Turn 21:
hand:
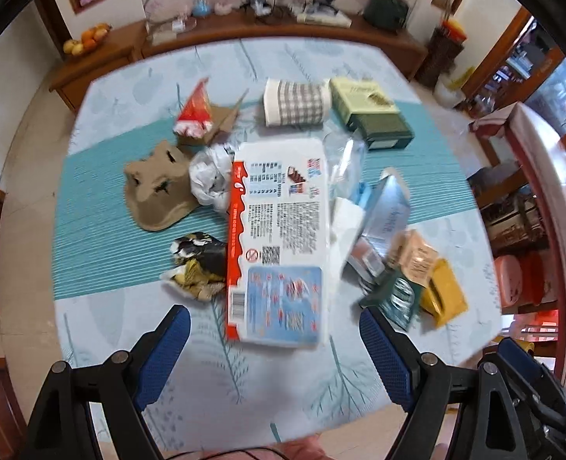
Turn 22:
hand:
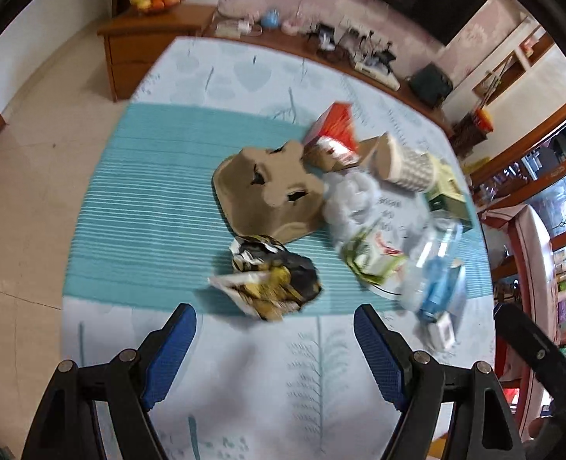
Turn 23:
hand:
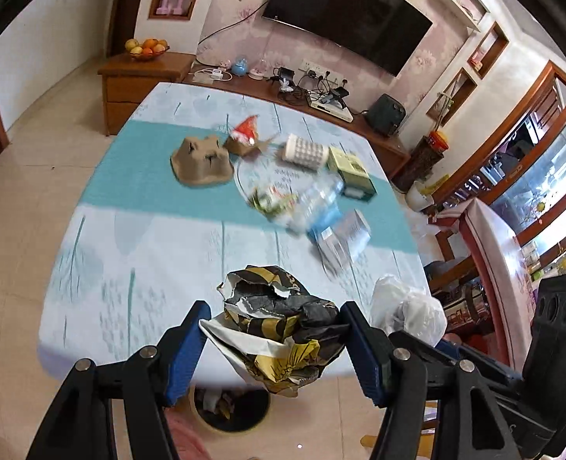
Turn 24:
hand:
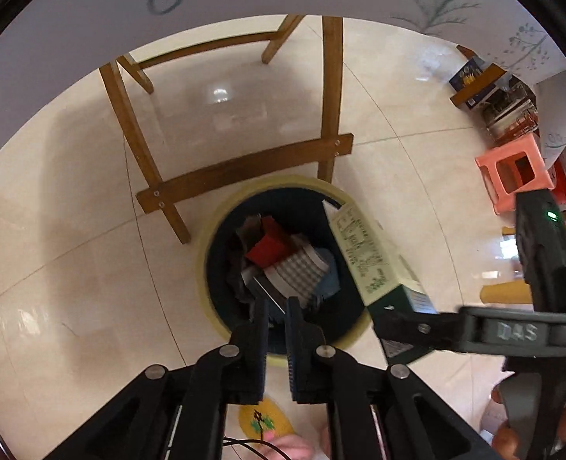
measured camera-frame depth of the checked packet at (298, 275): 0.396 meters
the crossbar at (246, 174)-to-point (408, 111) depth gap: 0.304 meters
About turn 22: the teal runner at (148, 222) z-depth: 0.182 meters
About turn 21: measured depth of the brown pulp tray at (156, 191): 0.219 meters
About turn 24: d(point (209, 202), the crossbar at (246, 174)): 0.174 meters
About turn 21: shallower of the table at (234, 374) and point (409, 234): the table at (234, 374)
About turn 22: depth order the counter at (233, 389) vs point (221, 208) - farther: point (221, 208)
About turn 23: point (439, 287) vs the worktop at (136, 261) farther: point (439, 287)
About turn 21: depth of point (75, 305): 0.200 meters
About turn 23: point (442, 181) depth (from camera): 1.853 meters
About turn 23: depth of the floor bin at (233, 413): 0.631 meters
